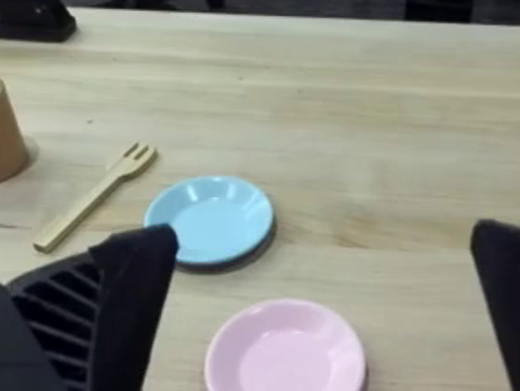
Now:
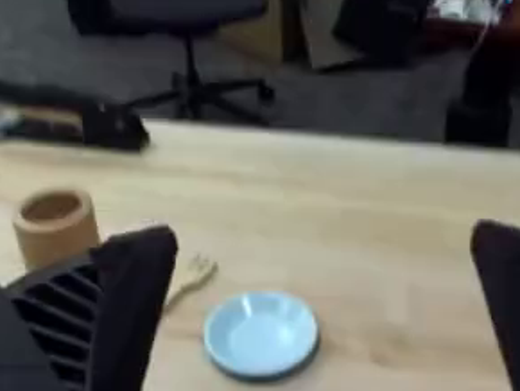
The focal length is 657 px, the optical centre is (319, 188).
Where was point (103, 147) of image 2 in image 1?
[22, 39]
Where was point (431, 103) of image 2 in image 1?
[388, 2]
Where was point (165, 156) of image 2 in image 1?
[95, 43]
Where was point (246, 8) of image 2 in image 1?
out of view
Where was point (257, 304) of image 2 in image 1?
[203, 190]
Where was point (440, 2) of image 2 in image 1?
out of view
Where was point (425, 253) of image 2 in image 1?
[389, 129]
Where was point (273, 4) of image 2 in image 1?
out of view
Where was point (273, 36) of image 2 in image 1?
out of view
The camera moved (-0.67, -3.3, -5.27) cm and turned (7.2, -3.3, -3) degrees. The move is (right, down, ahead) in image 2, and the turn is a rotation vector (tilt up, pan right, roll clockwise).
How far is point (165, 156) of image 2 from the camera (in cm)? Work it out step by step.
Match in image 1: (95, 43)
Lens distortion: small
With the camera's turn undone = (95, 43) rotated by (-7.2, 3.3, 3) degrees = (146, 119)
Parallax in y = 119 - 156 = -37 px
Pixels from centre = 119 - 188 = -69 px
Depth = (focal length * move down - pixels from centre * move ahead) / parallax = (657 * (-3.3) - (-69) * (-5.27)) / (-37) = (-2168.1 - 363.63) / (-37) = -2531.73 / (-37) = 68.4 cm
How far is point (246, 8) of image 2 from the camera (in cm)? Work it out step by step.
Match in image 1: out of view, so can't triangulate
Estimated depth ~ 212.6 cm
